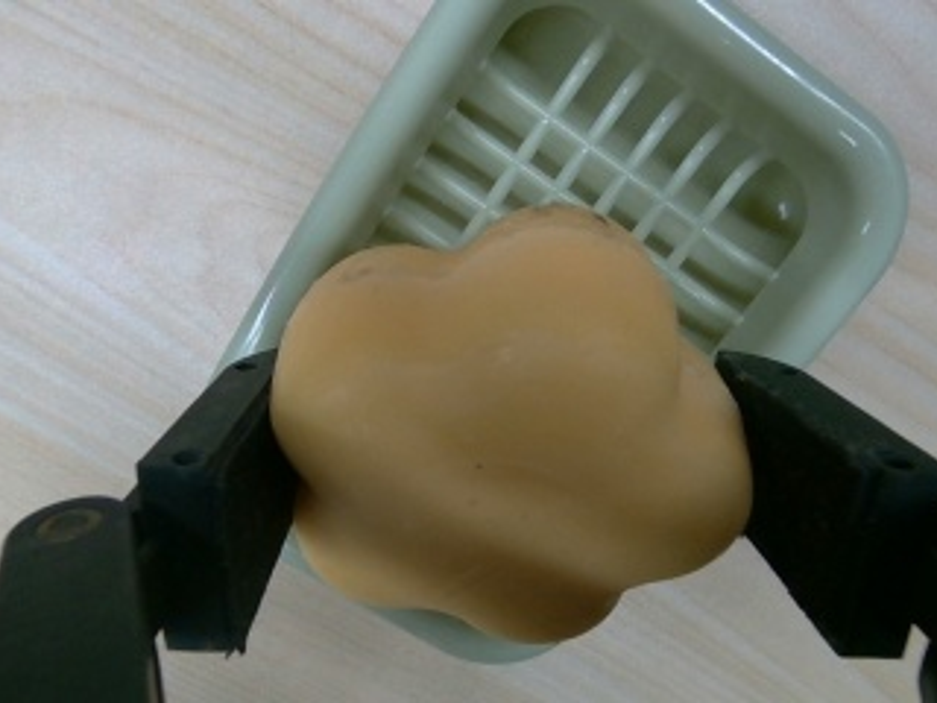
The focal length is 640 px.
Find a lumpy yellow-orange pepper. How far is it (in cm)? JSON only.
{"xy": [508, 432], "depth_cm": 7.1}
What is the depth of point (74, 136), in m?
0.134
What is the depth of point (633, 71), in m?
0.113
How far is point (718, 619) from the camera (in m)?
0.164
